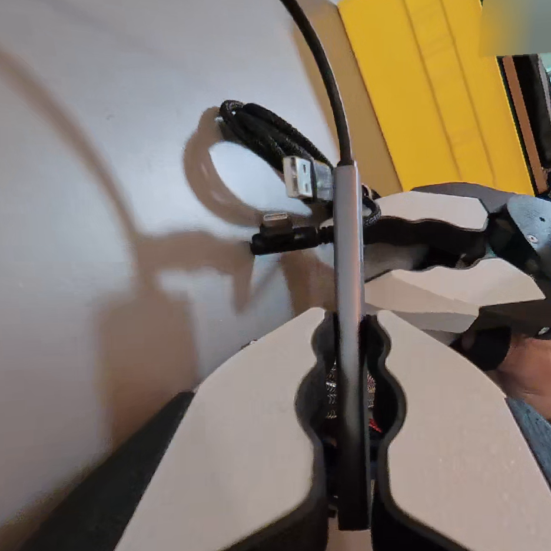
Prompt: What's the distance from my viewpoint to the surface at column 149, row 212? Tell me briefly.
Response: Approximately 14.4 centimetres.

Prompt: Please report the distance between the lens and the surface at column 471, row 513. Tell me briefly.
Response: I'd estimate 6.2 centimetres.

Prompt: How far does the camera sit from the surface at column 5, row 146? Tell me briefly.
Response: That's 11.5 centimetres.

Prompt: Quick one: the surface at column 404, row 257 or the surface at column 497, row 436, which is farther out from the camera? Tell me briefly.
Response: The surface at column 404, row 257 is deeper.

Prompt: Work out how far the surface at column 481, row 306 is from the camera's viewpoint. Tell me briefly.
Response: Close to 18.6 centimetres.

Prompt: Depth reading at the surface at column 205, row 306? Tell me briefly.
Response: 14.8 centimetres.

